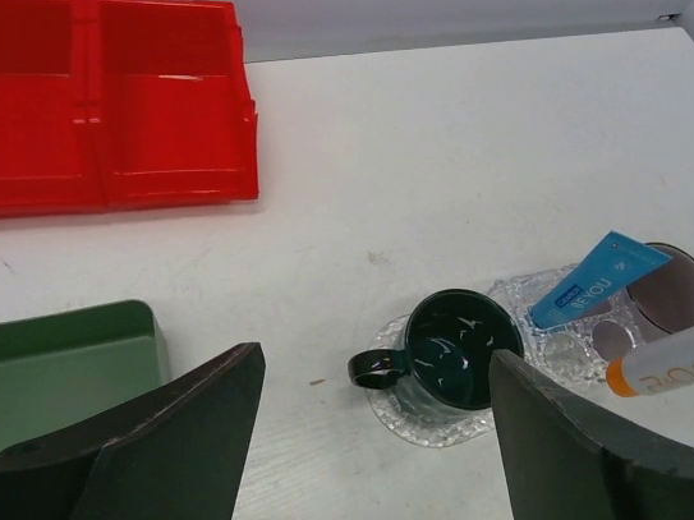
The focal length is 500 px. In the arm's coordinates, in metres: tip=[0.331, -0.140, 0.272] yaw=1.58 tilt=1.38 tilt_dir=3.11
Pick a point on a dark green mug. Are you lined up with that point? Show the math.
Dark green mug: pixel (449, 340)
Spot straight below the gripper: (303, 480)
Gap right in the picture ≈ 0.108 m
Gap up in the picture ≈ 0.112 m
Picture right, in the arm's axes = (cos(yaw), sin(yaw)) = (cos(1.58), sin(1.58)) = (-0.009, 1.000)
Picture up, in the arm's axes = (-sin(yaw), cos(yaw)) = (-1.000, -0.009)
Move = gap right × picture right + gap up × picture up = 0.108 × (-0.009, 1.000) + 0.112 × (-1.000, -0.009) = (-0.113, 0.107) m
Goal = tip + move = (0.331, -0.140) + (-0.113, 0.107) = (0.218, -0.033) m
Distance to move = √((-0.113)² + 0.107²) = 0.156 m
Lined up (within 0.02 m)? 0.156 ≥ 0.02, so no
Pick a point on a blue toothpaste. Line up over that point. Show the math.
Blue toothpaste: pixel (619, 260)
Spot straight below the gripper: (303, 480)
Gap right in the picture ≈ 0.192 m
Gap up in the picture ≈ 0.134 m
Picture right, in the arm's axes = (cos(yaw), sin(yaw)) = (cos(1.58), sin(1.58)) = (-0.009, 1.000)
Picture up, in the arm's axes = (-sin(yaw), cos(yaw)) = (-1.000, -0.009)
Move = gap right × picture right + gap up × picture up = 0.192 × (-0.009, 1.000) + 0.134 × (-1.000, -0.009) = (-0.136, 0.191) m
Goal = tip + move = (0.331, -0.140) + (-0.136, 0.191) = (0.195, 0.051) m
Distance to move = √((-0.136)² + 0.191²) = 0.234 m
Lined up to begin with (within 0.02 m)? 0.234 ≥ 0.02, so no
